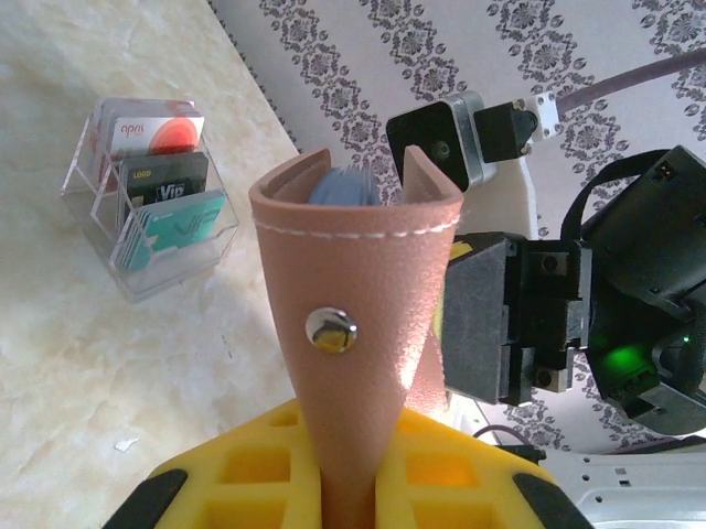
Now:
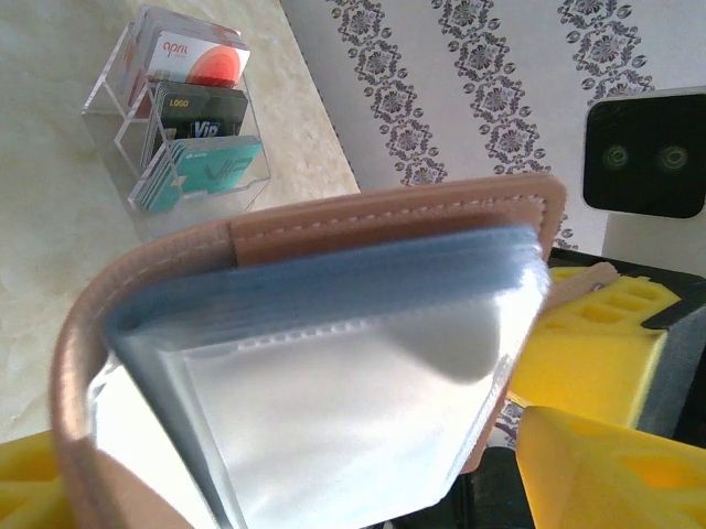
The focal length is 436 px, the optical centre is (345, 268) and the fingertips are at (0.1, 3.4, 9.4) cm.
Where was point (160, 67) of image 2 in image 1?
[121, 147]
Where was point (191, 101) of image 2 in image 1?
[153, 171]
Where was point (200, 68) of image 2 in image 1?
[159, 140]
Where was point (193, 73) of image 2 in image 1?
[153, 145]
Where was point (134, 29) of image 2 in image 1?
[94, 119]
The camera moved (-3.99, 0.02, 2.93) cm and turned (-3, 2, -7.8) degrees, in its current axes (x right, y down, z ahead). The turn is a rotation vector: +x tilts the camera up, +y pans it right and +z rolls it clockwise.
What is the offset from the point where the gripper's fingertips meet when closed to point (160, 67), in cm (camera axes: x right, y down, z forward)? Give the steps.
Match in image 1: (121, 147)
Lens distortion: small
With the camera's turn undone = (121, 147) rotated by (3, -2, 7.8) degrees = (118, 88)
Shift in x = 118 - 160 = -42 px
Pixels from centre = 118 - 345 = -227 px
Depth = (focal length × move right - pixels from centre × move ahead) / shift = (436 × (-3.99) - (-227) × 2.93) / (-42) = (-1739.64 - (-665.11)) / (-42) = -1074.53 / (-42) = 25.6 cm
Right of the camera ≈ -11.1 cm
Down from the camera ≈ -12.0 cm
Offset = (right, down, depth) - fingertips = (-11.1, -12.0, 25.6) - (0.1, 3.4, 9.4) = (-11.2, -15.4, 16.2) cm
Between the fingers? no
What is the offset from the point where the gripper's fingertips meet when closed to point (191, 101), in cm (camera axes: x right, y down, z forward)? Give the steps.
Match in image 1: (153, 171)
Lens distortion: small
With the camera's turn undone = (153, 171) rotated by (3, -2, 7.8) degrees = (149, 118)
Shift in x = 149 - 191 = -42 px
Pixels from centre = 149 - 345 = -196 px
Depth = (focal length × move right - pixels from centre × move ahead) / shift = (436 × (-3.99) - (-196) × 2.93) / (-42) = (-1739.64 - (-574.28)) / (-42) = -1165.36 / (-42) = 27.7 cm
Right of the camera ≈ -9.9 cm
Down from the camera ≈ -10.7 cm
Offset = (right, down, depth) - fingertips = (-9.9, -10.7, 27.7) - (0.1, 3.4, 9.4) = (-10.0, -14.1, 18.3) cm
Between the fingers? no
